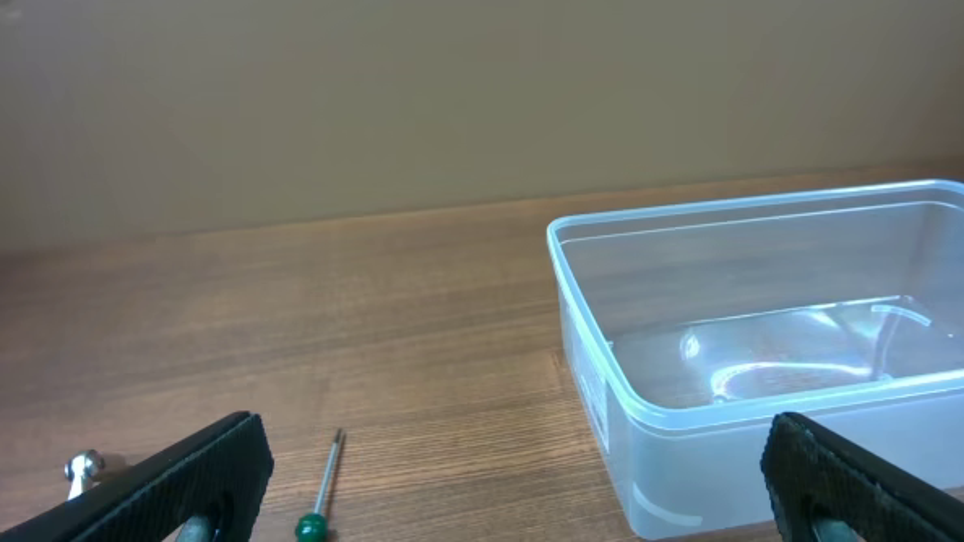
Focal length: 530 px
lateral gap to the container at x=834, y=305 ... 24.1 cm to the right
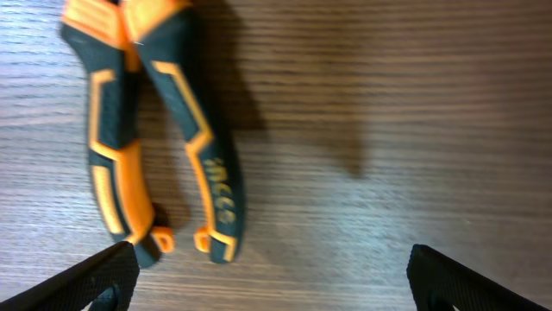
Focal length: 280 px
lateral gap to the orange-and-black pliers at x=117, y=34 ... 4.6 cm to the left
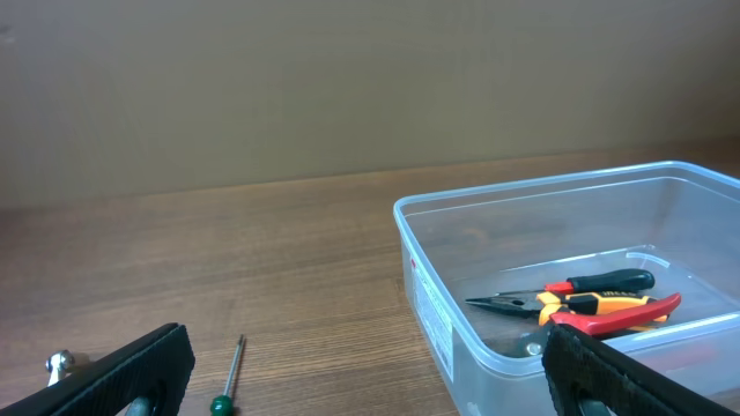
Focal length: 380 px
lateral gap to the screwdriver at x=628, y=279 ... 23.5 cm to the right
